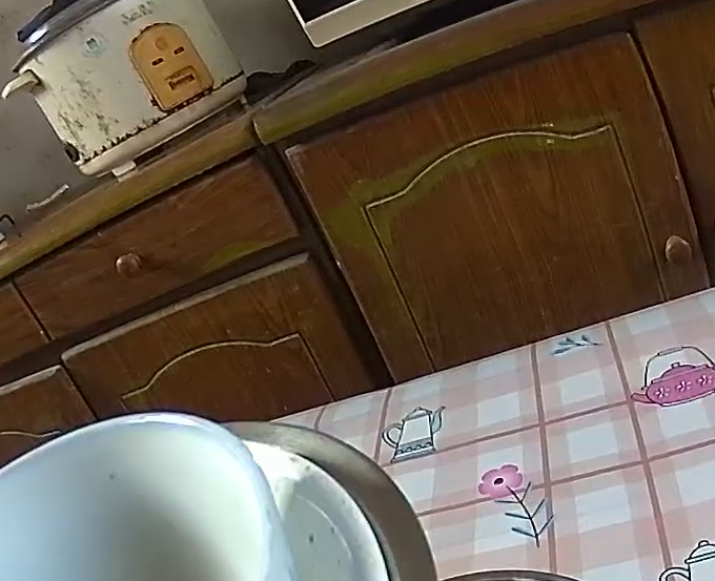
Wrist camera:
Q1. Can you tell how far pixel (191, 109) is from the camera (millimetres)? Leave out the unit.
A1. 1014

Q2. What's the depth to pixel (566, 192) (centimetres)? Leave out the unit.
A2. 80.5

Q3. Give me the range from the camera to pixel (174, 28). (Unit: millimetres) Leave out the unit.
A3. 1002

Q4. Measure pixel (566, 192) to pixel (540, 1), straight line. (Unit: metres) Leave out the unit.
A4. 0.200

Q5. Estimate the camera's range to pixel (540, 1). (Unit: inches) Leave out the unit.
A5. 29.0

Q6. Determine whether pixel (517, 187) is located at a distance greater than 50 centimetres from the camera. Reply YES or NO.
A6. YES

